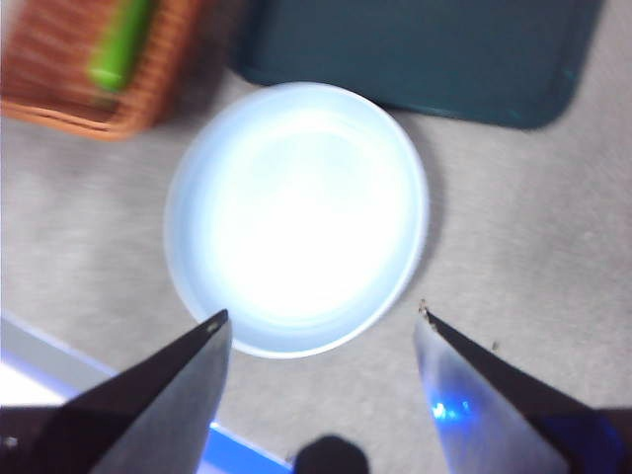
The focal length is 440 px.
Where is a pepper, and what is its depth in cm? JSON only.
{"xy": [121, 44], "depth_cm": 38.0}
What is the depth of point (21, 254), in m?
0.434
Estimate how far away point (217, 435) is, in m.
0.338
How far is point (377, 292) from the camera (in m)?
0.314
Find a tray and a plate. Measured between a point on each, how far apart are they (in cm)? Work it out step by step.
Tray: at (425, 54), depth ≈ 32.6 cm
Plate: at (297, 218), depth ≈ 34.2 cm
Offset across the image ≈ 15.2 cm
Depth offset = 34.2 - 32.6 = 1.6 cm
Distance = √(offset across the image² + depth offset²) = √(15.2² + 1.6²) = 15.3 cm
